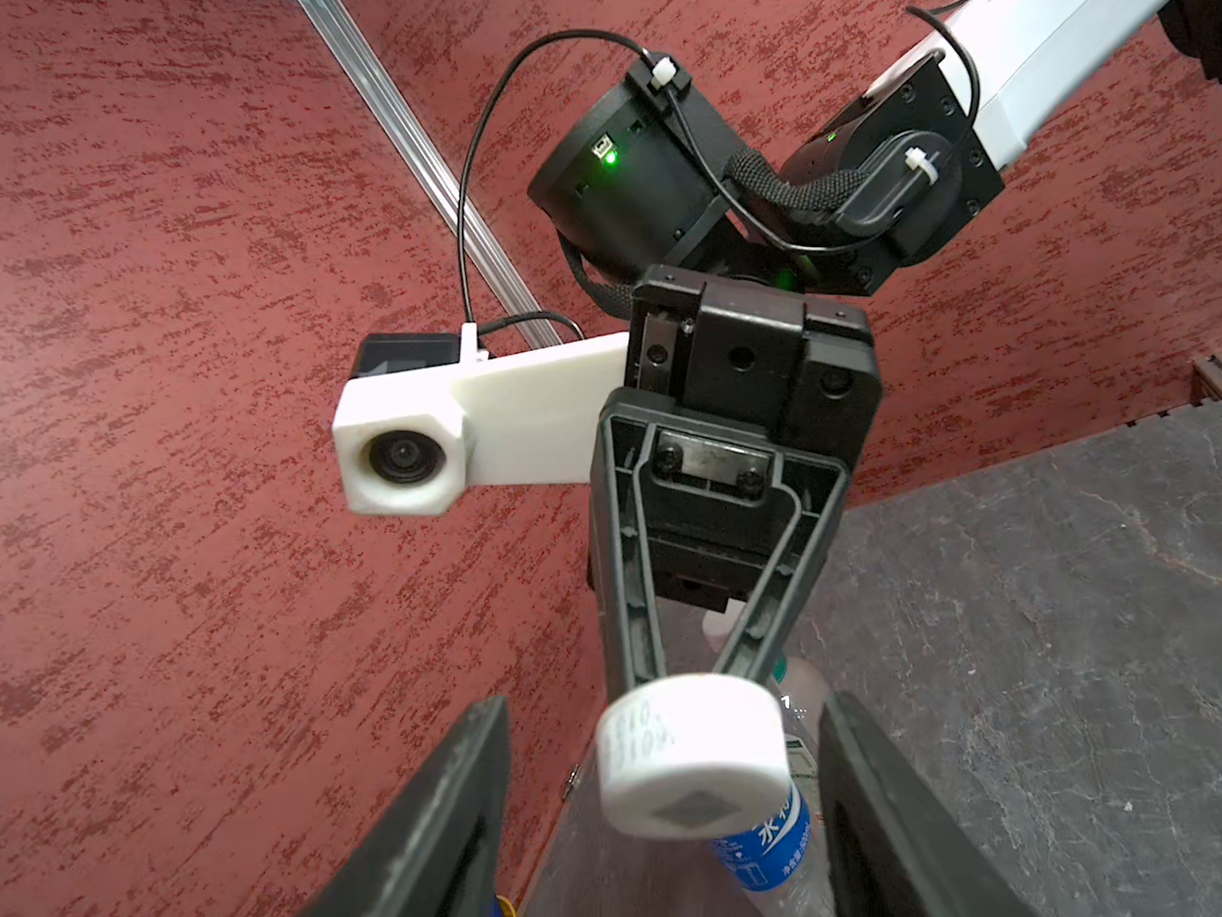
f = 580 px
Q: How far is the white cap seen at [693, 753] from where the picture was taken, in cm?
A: Approximately 8.3 cm.
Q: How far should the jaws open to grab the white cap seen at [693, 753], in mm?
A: Approximately 29 mm.
